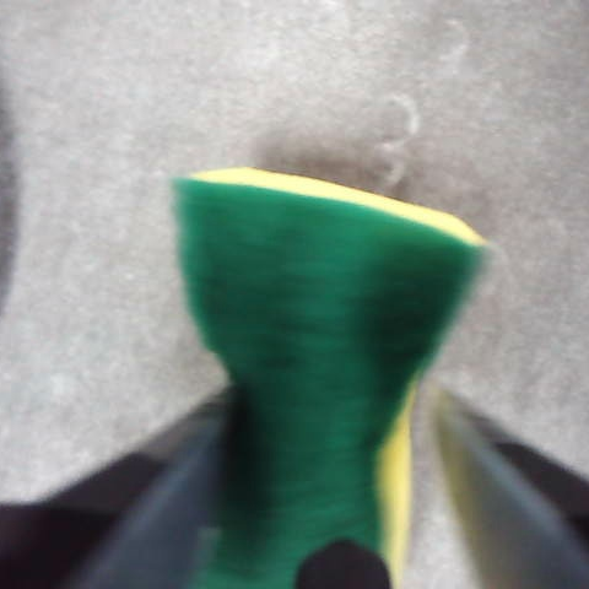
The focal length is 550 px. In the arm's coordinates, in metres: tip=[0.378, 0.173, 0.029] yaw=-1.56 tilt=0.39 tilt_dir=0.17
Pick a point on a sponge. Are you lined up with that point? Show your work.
Sponge: at (327, 288)
Where the gripper would land: (334, 399)
Gap right in the image: about -0.001 m
Gap up in the image: about 0.026 m
Image right, in the arm's axes = (cos(yaw), sin(yaw)) = (cos(-1.56), sin(-1.56)) = (0.011, -1.000)
Image up, in the arm's axes = (-sin(yaw), cos(yaw)) = (1.000, 0.011)
Move = gap right * image right + gap up * image up = -0.001 * (0.011, -1.000) + 0.026 * (1.000, 0.011) = (0.026, 0.001) m
New position = tip + move = (0.378, 0.173) + (0.026, 0.001) = (0.404, 0.174) m
Length of the move = sqrt(0.026^2 + 0.001^2) = 0.026 m
Lined up (within 0.02 m)? 0.026 >= 0.02, so no
